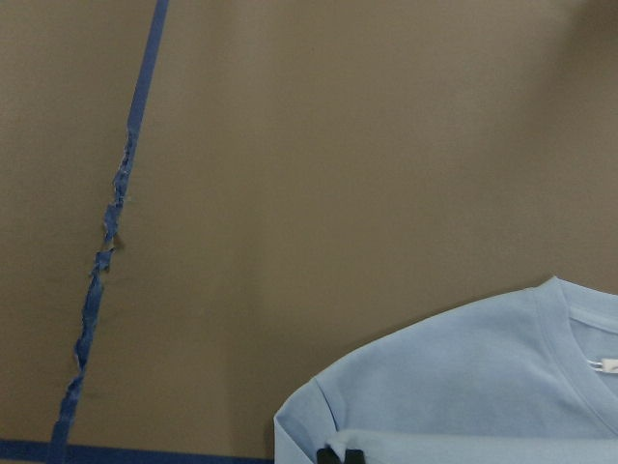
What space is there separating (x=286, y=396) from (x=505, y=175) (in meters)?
0.209

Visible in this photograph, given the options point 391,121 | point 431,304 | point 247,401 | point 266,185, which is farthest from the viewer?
point 391,121

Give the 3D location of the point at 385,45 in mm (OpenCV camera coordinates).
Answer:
(59, -146, 348)

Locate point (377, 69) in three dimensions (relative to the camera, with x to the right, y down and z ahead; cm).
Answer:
(5.1, -12.5, 34.0)

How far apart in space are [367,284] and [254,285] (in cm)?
7.1

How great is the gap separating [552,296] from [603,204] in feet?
0.274

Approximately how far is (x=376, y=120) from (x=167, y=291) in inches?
7.33

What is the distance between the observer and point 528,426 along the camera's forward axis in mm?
257

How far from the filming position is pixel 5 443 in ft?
0.807

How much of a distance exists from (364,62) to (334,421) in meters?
0.254

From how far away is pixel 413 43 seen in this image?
35.0cm

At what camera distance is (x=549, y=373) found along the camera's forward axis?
26.8cm

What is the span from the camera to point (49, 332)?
0.875 ft

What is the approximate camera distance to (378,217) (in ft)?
0.984

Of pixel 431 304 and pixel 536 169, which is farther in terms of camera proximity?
pixel 536 169

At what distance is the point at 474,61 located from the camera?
346mm

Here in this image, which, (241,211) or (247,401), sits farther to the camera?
(241,211)

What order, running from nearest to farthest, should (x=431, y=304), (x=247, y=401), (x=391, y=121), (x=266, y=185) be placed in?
1. (x=247, y=401)
2. (x=431, y=304)
3. (x=266, y=185)
4. (x=391, y=121)

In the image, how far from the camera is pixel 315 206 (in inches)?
11.85

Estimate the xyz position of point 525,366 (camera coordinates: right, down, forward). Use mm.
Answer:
(129, 79, 268)

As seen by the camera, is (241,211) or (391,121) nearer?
(241,211)

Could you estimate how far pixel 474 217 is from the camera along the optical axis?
0.302 meters

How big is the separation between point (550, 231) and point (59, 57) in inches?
14.68
